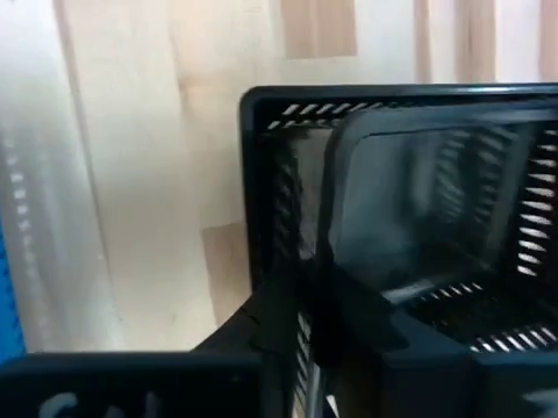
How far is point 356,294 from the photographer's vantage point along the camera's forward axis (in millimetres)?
82

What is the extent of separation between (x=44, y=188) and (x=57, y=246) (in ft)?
0.084

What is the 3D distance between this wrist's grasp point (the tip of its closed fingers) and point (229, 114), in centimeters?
9.7

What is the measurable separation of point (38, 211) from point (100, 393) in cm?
14.8

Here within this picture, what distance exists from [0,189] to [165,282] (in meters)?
0.079

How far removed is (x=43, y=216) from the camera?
157 mm

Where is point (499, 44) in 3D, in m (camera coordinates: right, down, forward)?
(0.125, -0.094, 0.216)

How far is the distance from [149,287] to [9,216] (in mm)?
65

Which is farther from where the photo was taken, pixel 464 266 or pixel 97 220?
pixel 464 266

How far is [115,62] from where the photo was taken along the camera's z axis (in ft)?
0.517

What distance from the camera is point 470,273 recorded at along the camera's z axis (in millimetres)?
208

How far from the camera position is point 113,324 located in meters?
0.172

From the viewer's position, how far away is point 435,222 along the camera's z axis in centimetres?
19.9

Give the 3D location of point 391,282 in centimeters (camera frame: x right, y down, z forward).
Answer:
(5.7, 3.8, 19.4)

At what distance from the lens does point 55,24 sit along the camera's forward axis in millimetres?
149

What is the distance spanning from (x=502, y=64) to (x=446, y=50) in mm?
40

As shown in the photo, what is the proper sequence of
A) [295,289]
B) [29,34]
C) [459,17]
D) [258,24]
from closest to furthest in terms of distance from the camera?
[295,289], [29,34], [258,24], [459,17]

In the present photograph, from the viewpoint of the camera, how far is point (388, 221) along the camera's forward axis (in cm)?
19.0

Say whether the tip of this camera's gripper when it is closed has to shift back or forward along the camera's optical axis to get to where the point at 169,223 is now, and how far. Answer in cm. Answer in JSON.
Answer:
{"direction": "forward", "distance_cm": 6.4}

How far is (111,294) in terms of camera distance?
0.556ft

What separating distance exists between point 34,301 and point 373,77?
192 mm

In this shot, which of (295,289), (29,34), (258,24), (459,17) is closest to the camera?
(295,289)

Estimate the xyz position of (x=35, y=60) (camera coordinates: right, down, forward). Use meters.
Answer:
(-0.098, -0.060, 0.149)

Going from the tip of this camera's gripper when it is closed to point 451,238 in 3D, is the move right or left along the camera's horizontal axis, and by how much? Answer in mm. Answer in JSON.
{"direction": "right", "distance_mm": 85}

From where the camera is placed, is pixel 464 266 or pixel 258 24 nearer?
pixel 258 24

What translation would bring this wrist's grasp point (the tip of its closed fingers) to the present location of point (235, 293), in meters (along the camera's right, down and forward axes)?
(-0.030, 0.022, 0.078)
